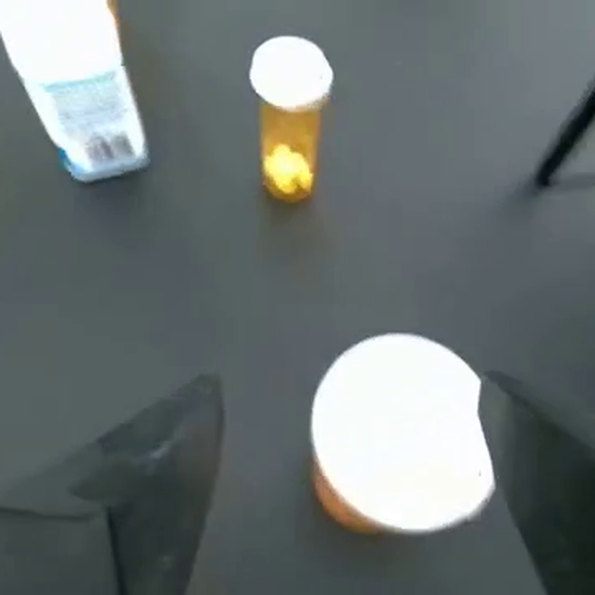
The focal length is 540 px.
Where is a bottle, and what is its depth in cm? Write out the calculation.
Position in the image: (58, 33)
Edges: (29, 93), (124, 70)
Span in the image = sqrt((124 - 29)**2 + (93 - 70)**2) = 98 px
True span ~ 3.6 cm
Distance = focal length * true span / span in the image = 540 * 3.6 / 98 = 19.8 cm
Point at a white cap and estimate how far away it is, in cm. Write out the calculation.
Position in the image: (397, 432)
Edges: (385, 336), (413, 531)
Span in the image = sqrt((413 - 385)**2 + (531 - 336)**2) = 197 px
True span ~ 4.6 cm
Distance = focal length * true span / span in the image = 540 * 4.6 / 197 = 12.6 cm
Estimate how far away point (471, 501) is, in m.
0.119
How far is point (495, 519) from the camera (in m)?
0.181
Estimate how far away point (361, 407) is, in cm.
12.9
